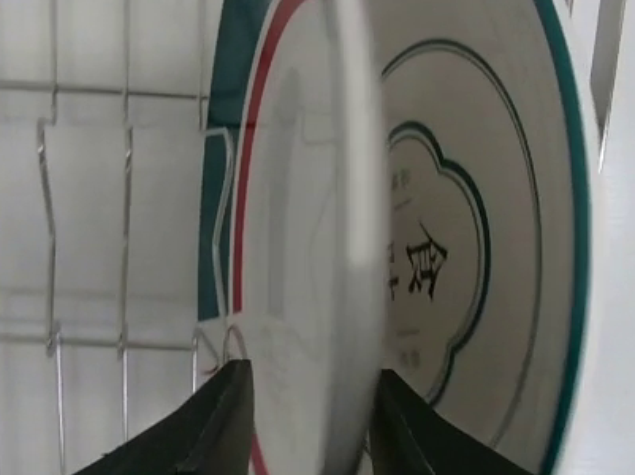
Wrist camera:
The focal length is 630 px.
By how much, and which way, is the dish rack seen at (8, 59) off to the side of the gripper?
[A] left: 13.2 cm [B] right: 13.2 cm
[A] left: 13.2 cm
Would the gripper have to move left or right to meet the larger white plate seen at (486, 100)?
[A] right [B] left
[A] right
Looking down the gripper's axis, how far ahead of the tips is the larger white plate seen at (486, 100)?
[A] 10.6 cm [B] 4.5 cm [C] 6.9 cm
[B] 4.5 cm
